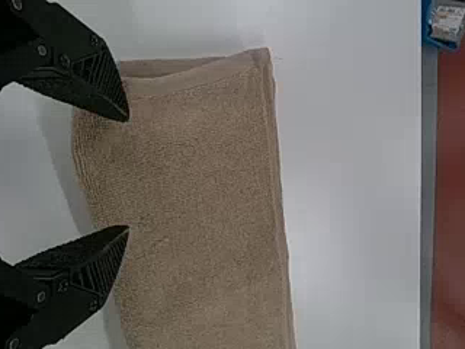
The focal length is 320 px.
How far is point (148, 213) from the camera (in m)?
0.24
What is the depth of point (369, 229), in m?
0.40
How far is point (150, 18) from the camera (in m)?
0.22
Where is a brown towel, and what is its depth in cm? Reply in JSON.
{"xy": [178, 167], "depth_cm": 24.8}
